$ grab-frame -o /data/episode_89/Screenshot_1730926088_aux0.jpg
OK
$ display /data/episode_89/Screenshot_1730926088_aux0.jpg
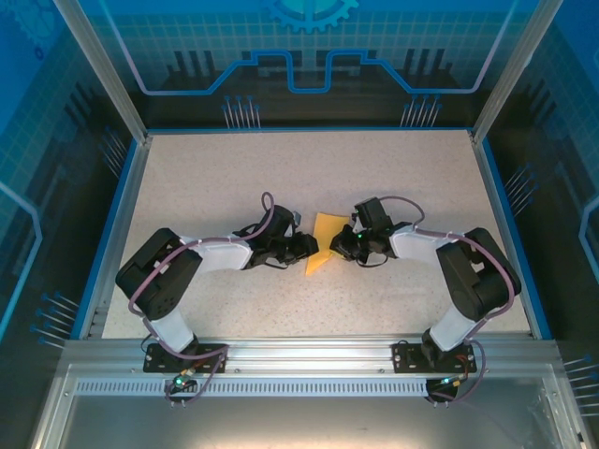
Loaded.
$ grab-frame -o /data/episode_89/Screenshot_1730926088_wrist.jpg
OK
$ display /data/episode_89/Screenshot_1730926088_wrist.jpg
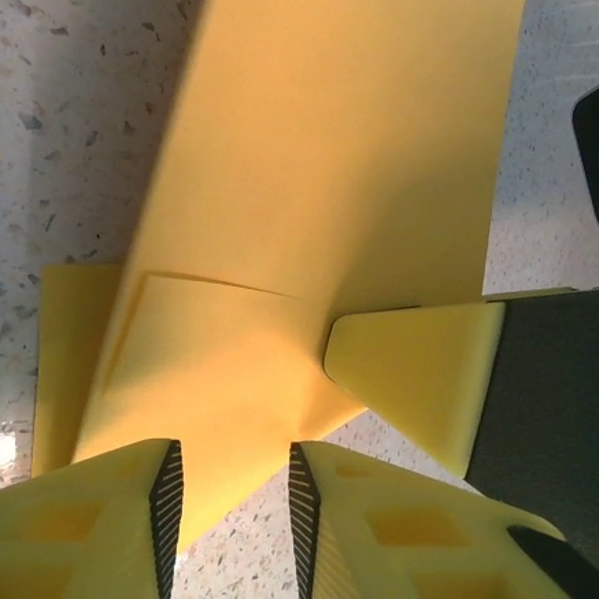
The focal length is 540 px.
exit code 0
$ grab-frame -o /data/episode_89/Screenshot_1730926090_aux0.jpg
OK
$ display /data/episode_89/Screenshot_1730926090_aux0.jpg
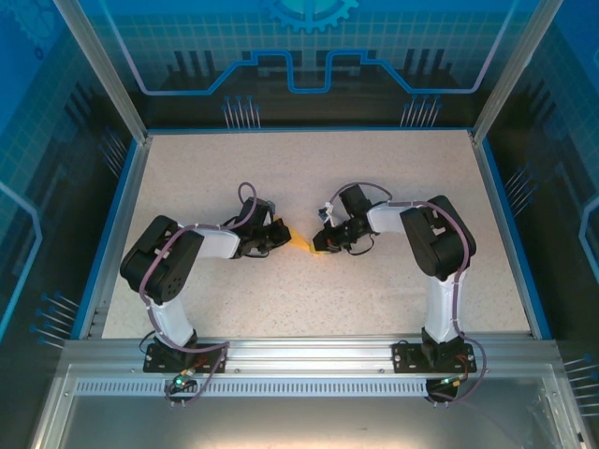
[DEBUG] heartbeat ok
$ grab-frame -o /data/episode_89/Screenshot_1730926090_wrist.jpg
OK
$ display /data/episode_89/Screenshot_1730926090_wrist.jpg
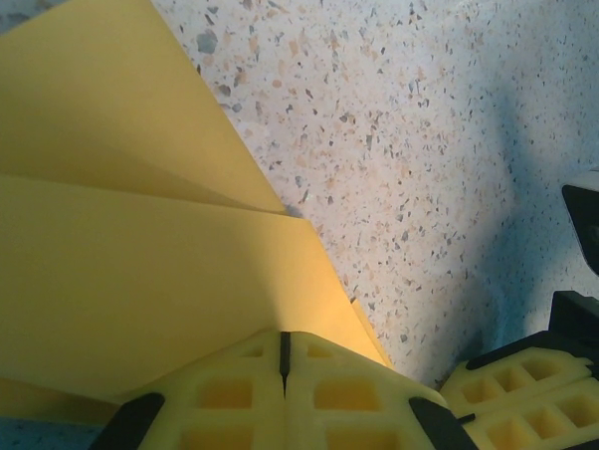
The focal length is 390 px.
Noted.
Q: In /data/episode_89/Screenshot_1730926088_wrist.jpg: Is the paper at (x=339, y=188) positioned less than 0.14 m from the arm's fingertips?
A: Yes
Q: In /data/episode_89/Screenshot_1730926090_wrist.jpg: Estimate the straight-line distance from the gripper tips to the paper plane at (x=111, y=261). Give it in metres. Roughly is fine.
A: 0.05 m
